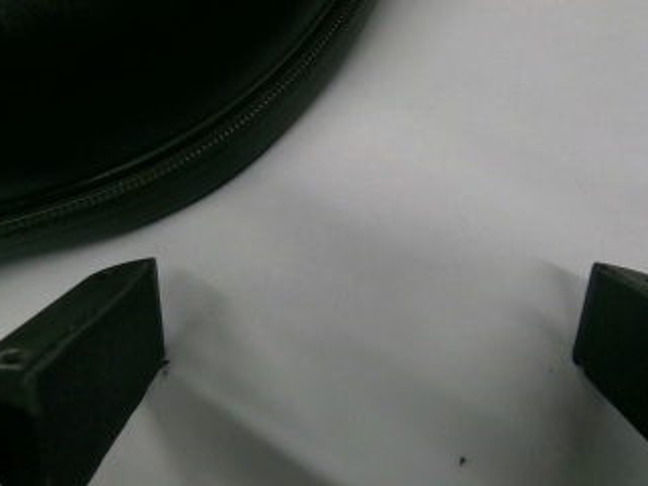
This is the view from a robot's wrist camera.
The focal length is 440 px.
Of the pair the surface at <183, 92> and the surface at <377, 158>, the one farther out is the surface at <377, 158>.
The image puts the surface at <523, 280> at a depth of 5.4 in.
The camera sees the surface at <345, 197> at a depth of 5.8 in.
From where the picture was taken, the surface at <322, 345> is about 5.2 in away.
The distance separating the surface at <555, 126> and the surface at <183, 92> is roughly 5.0 in.
The camera sees the surface at <369, 272> at a depth of 5.5 in.
The vector from the surface at <523, 280> to the surface at <377, 158> has a length of 2.4 in.
The vector from the surface at <369, 272> to the surface at <345, 197> has a length of 1.1 in.
